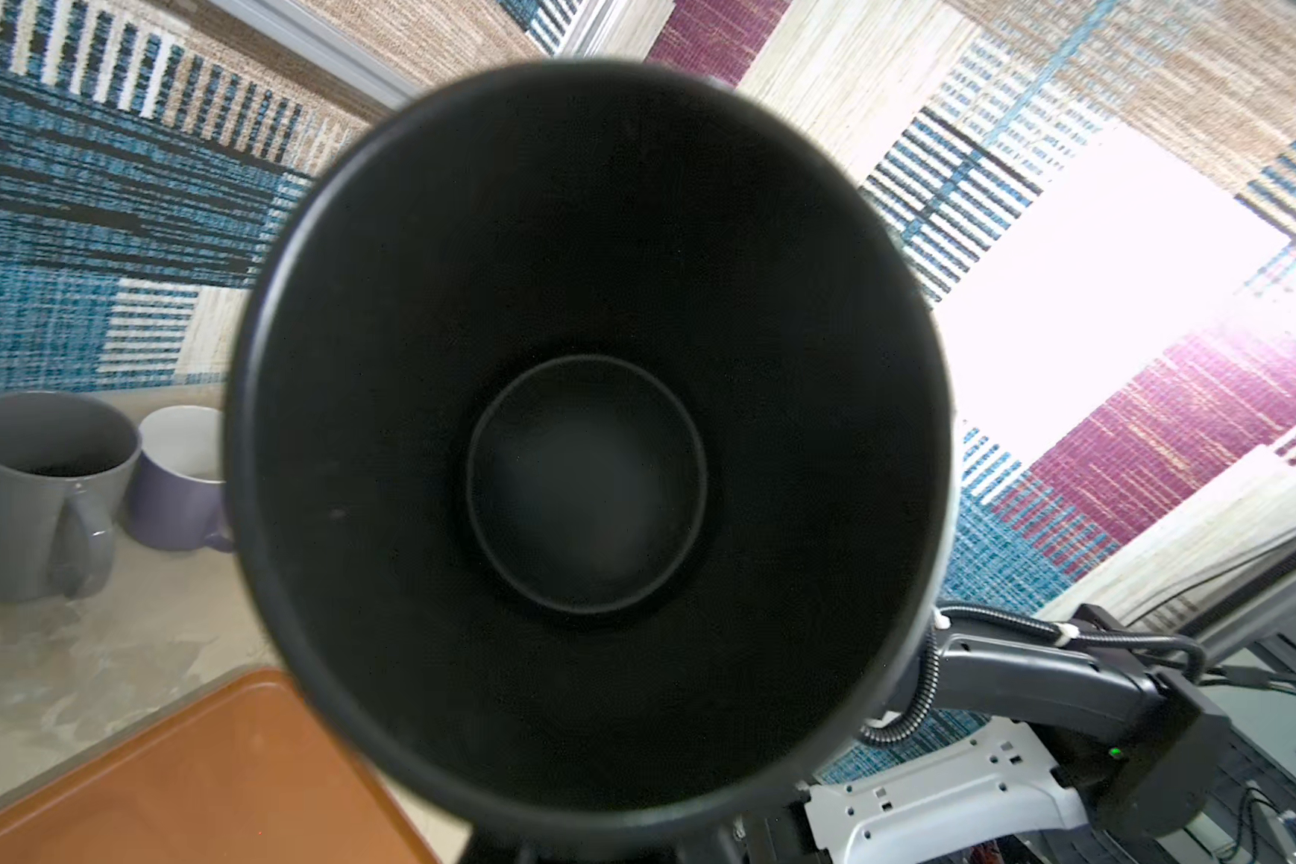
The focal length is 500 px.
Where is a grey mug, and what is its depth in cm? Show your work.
Position in the image: (48, 449)
Edge pixels: (27, 599), (55, 392)
Span in the image = sqrt((55 - 27)^2 + (599 - 392)^2) = 209 px
Real span: about 13.4 cm
Depth = focal length * real span / span in the image = 500 * 13.4 / 209 = 32.1 cm
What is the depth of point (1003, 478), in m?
0.606
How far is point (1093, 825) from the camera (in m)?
0.364
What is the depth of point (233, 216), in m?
0.517
